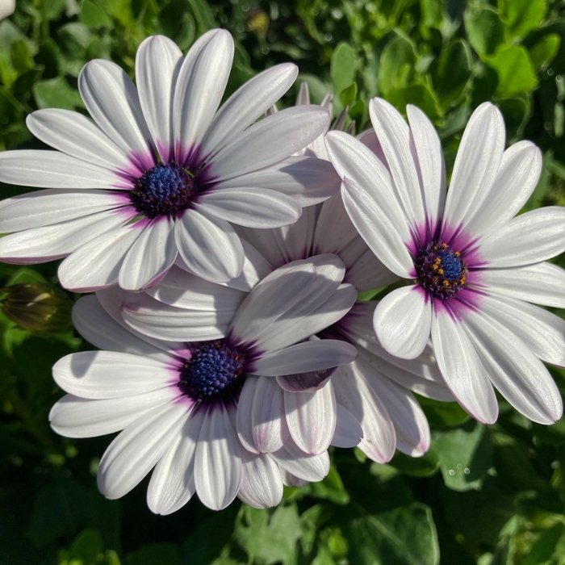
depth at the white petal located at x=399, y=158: 18.0cm.
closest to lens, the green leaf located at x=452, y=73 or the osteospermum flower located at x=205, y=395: The osteospermum flower.
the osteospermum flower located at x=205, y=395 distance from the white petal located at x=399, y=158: 6.0cm.
